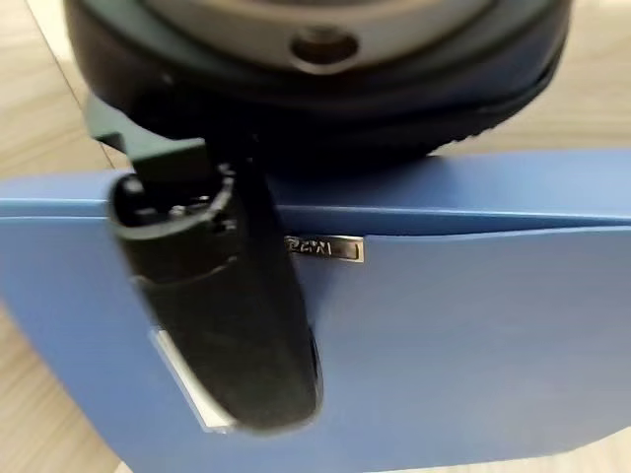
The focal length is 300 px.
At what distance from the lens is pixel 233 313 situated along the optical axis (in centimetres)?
6.6

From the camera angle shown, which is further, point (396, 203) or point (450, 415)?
point (450, 415)

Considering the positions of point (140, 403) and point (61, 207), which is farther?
point (140, 403)

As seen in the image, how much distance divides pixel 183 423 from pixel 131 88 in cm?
15.7

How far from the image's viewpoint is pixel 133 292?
10.1 cm

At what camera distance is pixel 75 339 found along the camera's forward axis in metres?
0.119

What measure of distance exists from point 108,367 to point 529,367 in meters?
0.178

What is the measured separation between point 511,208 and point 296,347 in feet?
0.233

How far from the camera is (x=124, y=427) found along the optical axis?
0.507 feet

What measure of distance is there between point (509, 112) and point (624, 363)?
126 millimetres

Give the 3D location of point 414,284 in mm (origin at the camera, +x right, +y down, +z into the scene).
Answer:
(32, 12, 96)

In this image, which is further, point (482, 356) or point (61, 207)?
point (482, 356)

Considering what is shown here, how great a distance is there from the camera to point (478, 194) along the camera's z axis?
89mm

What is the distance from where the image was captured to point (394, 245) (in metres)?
0.087

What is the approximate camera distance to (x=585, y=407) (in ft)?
0.454

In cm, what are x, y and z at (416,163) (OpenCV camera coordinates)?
(3.4, -2.7, 9.9)

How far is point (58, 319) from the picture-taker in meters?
0.113

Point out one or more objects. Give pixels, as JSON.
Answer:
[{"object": "blue folder", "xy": [444, 345]}]
